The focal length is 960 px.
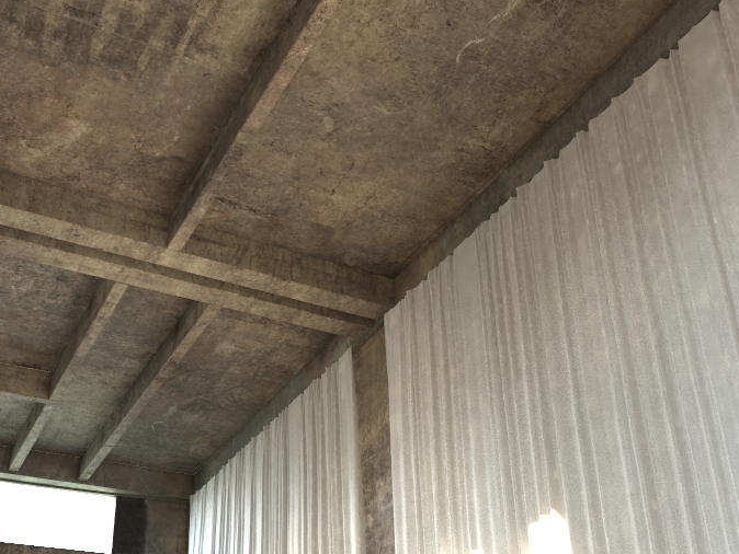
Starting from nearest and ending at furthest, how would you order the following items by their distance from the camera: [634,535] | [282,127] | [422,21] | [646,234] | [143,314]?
1. [634,535]
2. [646,234]
3. [422,21]
4. [282,127]
5. [143,314]

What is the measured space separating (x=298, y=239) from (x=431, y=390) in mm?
3084

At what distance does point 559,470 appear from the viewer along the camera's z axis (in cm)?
1023

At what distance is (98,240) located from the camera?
13186mm

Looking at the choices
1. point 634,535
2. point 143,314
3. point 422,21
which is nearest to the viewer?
point 634,535

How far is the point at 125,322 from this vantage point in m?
16.1

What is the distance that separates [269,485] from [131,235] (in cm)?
613

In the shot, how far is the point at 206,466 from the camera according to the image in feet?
69.5

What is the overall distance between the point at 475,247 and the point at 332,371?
415 cm

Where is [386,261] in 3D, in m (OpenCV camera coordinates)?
(0.26, -0.23, 14.78)

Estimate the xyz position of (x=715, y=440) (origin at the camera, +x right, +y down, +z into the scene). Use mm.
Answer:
(3078, 1452, 8391)

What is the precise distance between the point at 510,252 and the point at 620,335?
2605 mm

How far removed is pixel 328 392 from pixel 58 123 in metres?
6.16

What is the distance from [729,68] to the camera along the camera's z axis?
9514mm

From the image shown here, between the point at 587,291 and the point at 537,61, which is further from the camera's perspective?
the point at 537,61

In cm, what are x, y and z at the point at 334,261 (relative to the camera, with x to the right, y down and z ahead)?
(-52, -23, 1473)

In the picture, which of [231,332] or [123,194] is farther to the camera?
[231,332]

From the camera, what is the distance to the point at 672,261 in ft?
31.0

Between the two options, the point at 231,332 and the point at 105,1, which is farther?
the point at 231,332

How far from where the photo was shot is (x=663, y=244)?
31.6ft

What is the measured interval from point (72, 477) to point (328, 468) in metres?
7.83

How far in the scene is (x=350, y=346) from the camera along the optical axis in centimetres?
1602

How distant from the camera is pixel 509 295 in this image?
11.9 meters
